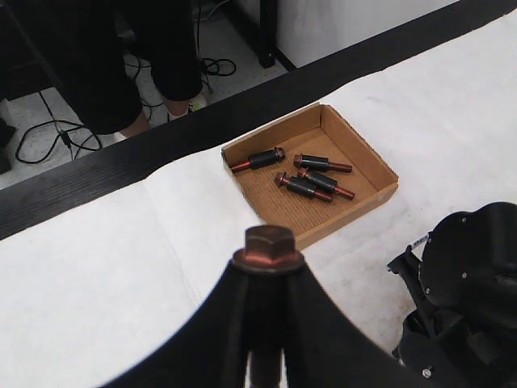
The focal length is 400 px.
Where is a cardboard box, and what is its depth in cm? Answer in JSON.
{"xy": [368, 158], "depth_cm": 49.1}
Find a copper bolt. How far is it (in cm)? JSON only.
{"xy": [268, 246], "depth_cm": 10.4}
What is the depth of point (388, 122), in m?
0.563
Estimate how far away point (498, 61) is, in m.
0.631
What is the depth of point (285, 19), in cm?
149.1
